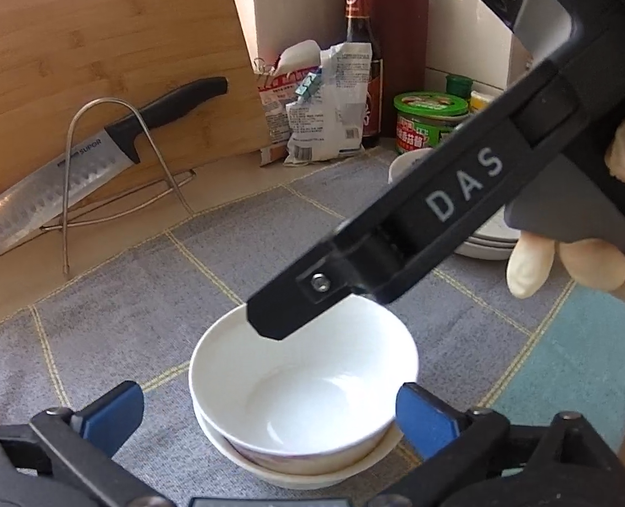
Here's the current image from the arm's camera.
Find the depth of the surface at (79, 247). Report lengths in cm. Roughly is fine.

Approx. 38 centimeters.

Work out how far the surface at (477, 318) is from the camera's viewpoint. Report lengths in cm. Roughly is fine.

Approx. 31 centimeters.

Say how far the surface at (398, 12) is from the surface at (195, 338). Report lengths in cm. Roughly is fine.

Approx. 51 centimeters.

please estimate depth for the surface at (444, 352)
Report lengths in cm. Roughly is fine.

Approx. 28 centimeters.

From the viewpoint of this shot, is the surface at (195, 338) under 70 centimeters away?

Yes.

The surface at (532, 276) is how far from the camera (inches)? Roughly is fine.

Approx. 5 inches.

